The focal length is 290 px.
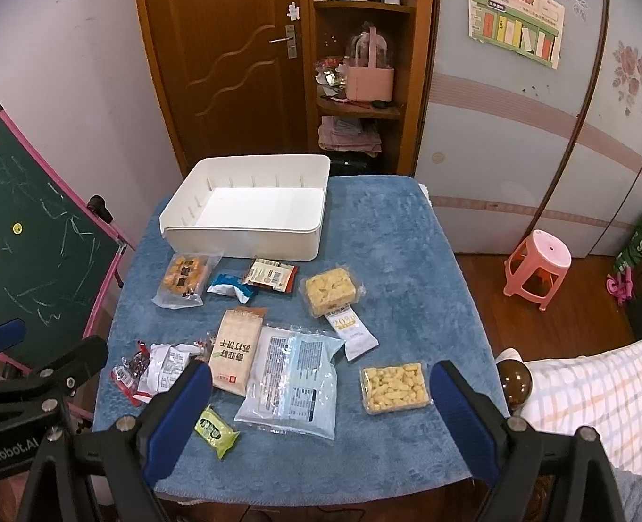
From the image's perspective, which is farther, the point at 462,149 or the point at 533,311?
the point at 533,311

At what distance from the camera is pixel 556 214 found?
1.145 m

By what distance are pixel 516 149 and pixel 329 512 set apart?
1.531 metres

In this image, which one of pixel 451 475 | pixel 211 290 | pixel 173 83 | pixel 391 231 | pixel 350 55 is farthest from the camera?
pixel 173 83

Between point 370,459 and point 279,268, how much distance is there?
1.107 feet

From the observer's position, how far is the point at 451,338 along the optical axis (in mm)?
412

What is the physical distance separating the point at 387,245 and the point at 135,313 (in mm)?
501

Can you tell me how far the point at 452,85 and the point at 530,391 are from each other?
92.0 cm

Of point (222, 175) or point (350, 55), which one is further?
point (350, 55)

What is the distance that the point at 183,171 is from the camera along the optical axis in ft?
5.642

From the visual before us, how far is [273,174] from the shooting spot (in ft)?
2.131

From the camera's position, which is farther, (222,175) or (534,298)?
(534,298)

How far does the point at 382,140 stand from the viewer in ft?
3.965

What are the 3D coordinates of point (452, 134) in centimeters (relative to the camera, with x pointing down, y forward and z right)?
(-47.5, 91.7, 48.4)

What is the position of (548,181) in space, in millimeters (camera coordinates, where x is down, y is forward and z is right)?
(-397, 1014, 1070)

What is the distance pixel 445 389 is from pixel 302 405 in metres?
0.278

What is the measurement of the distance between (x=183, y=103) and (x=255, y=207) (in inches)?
50.71

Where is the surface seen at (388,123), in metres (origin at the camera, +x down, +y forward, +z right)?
(-0.575, 1.086, 0.281)

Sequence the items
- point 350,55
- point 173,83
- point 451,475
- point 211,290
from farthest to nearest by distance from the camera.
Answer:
point 173,83 → point 350,55 → point 211,290 → point 451,475

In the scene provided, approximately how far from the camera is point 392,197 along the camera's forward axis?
2.102 ft

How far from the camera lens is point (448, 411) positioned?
0.092 meters

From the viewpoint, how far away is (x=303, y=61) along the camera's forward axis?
4.048 ft

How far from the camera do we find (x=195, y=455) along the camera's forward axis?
0.304 m
